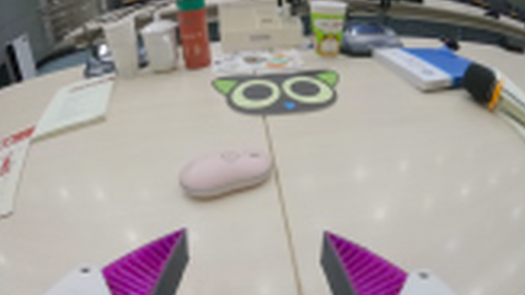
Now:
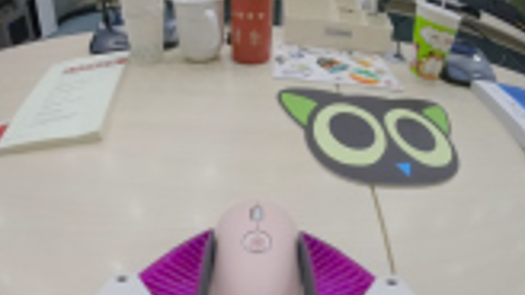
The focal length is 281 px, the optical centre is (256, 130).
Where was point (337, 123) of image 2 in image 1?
[248, 90]
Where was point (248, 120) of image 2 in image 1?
[193, 97]
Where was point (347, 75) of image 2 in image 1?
[264, 64]
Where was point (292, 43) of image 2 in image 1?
[228, 51]
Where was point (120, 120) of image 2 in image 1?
[116, 109]
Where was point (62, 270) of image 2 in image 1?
[87, 178]
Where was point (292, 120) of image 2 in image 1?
[219, 92]
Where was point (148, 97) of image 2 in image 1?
[132, 96]
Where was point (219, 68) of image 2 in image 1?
[177, 74]
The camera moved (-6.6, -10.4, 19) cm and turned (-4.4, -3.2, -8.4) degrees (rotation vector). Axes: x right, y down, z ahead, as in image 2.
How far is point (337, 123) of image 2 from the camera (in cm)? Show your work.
Match in image 1: (248, 90)
Lens distortion: small
Corrected for the turn = (248, 90) rotated by (4.4, 3.2, 8.4) degrees = (271, 68)
Disparity in x = 271 - 337 = -66 px
Pixels from centre = 271 - 256 = 15 px
Depth = (focal length * move right - pixels from centre * move ahead) / disparity = (281 * (-6.6) - 15 * 19) / (-66) = (-1854.6 - 285) / (-66) = -2139.6 / (-66) = 32.4 cm
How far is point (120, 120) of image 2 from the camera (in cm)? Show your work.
Match in image 1: (116, 109)
Lens distortion: too large to triangulate
Depth: about 31.5 cm
